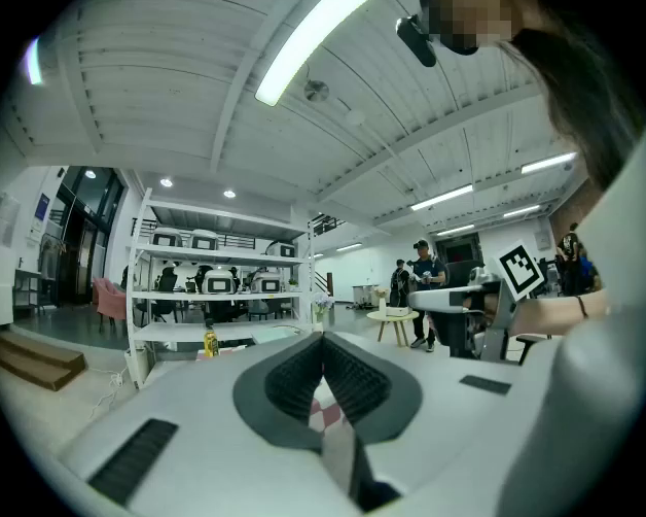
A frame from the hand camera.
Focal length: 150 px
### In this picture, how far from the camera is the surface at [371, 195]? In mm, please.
3051 mm

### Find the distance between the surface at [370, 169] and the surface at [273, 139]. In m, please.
1.420 m

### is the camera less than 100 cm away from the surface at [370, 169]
Nope

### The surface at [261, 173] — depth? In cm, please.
225.6 cm

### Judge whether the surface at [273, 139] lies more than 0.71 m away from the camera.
Yep

